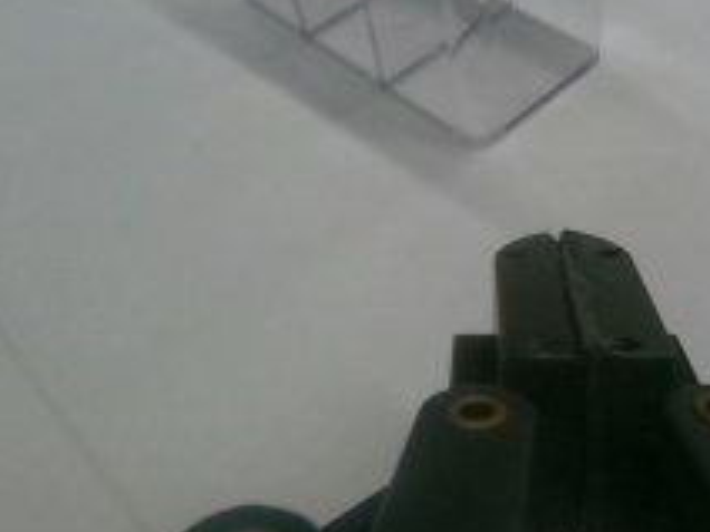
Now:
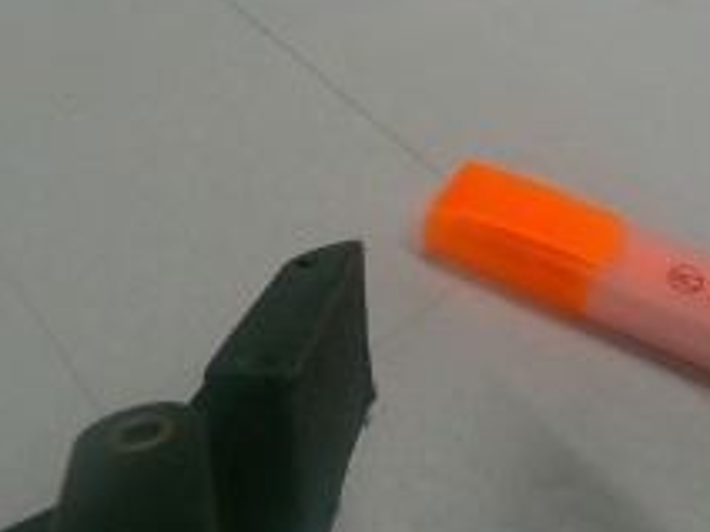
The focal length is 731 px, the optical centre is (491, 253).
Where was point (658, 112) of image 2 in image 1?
hidden
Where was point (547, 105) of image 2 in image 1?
hidden
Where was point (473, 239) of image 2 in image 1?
out of view
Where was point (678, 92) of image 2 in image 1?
hidden
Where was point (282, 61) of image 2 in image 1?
[81, 475]
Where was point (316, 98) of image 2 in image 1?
out of view
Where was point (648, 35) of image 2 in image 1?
hidden
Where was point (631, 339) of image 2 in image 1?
out of view
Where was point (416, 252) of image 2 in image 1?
out of view
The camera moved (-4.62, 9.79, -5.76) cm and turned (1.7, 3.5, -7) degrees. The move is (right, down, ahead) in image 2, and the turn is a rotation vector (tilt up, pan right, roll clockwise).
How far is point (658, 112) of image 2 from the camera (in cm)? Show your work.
In image 1: hidden, so can't triangulate
Depth ≈ 20.8 cm
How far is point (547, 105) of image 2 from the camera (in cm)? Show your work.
In image 1: hidden, so can't triangulate
Depth ≈ 20.7 cm
